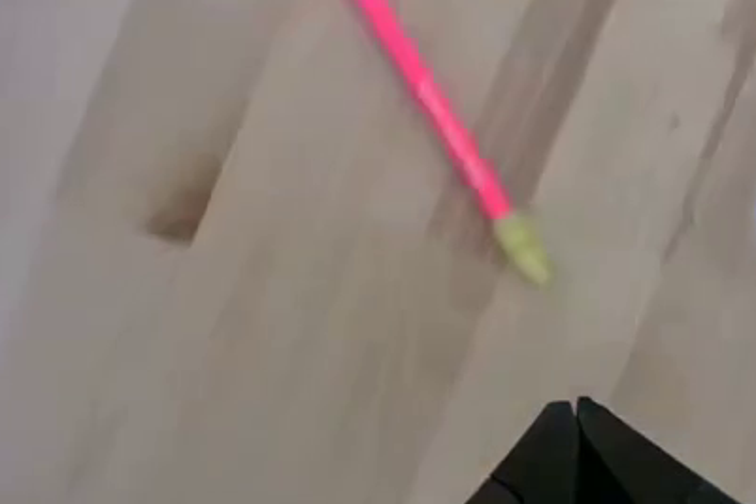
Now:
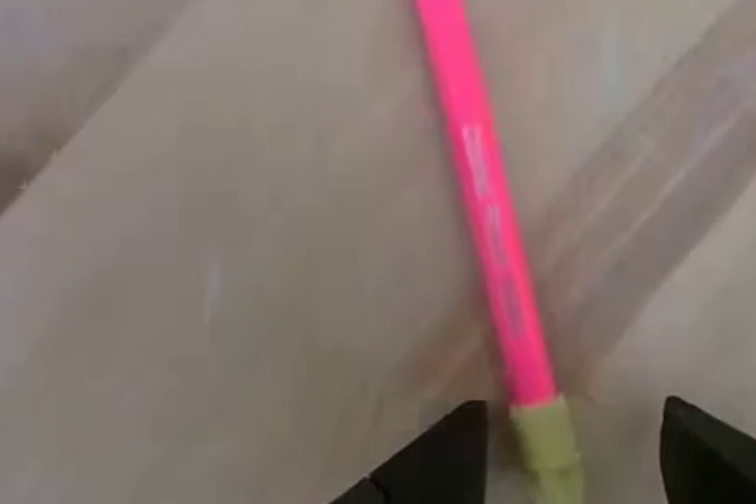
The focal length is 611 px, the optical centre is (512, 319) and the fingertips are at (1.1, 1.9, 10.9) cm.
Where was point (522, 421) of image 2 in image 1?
[496, 231]
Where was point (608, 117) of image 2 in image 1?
[495, 59]
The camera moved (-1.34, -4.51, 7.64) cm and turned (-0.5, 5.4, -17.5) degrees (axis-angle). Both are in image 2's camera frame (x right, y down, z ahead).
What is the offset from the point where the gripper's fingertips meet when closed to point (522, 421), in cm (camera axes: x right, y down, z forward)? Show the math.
In image 1: (496, 231)
Lens distortion: small
Without the rotation = (496, 231) rotated by (0.5, -5.4, 17.5) degrees = (467, 216)
Parallax in y = 216 − 421 = -205 px
Pixels from centre = 216 − 319 = -103 px
Depth = (focal length × move down − pixels from centre × move ahead) / parallax = (611 × (-4.51) − (-103) × 7.64) / (-205) = (-2755.61 − (-786.92)) / (-205) = -1968.69 / (-205) = 9.6 cm
Right of the camera = (x − centre x) × depth / focal length = (522 − 512) × 9.6 / 611 = 0.2 cm
Down from the camera = (y − centre y) × depth / focal length = (421 − 319) × 9.6 / 611 = 1.6 cm
From the fingertips = (right, down, depth) − fingertips = (0.2, 1.6, 9.6) − (1.1, 1.9, 10.9) = (-0.9, -0.3, -1.3) cm
Would the fingertips close on that exact spot? yes
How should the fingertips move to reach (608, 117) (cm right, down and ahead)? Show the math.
In image 1: (495, 59)
Lens distortion: small
Without the rotation = (495, 59) rotated by (0.5, -5.4, 17.5) degrees = (518, 51)
Parallax in x = 518 − 608 = -90 px
Pixels from centre = 518 − 512 = 6 px
Depth = (focal length × move right − pixels from centre × move ahead) / parallax = (611 × (-1.34) − 6 × 7.64) / (-90) = (-818.74 − 45.84) / (-90) = -864.58 / (-90) = 9.6 cm
Right of the camera = (x − centre x) × depth / focal length = (608 − 512) × 9.6 / 611 = 1.5 cm
Down from the camera = (y − centre y) × depth / focal length = (117 − 319) × 9.6 / 611 = -3.2 cm
From the fingertips = (right, down, depth) − fingertips = (1.5, -3.2, 9.6) − (1.1, 1.9, 10.9) = (0.4, -5.1, -1.3) cm
Would the fingertips close on that exact spot? no
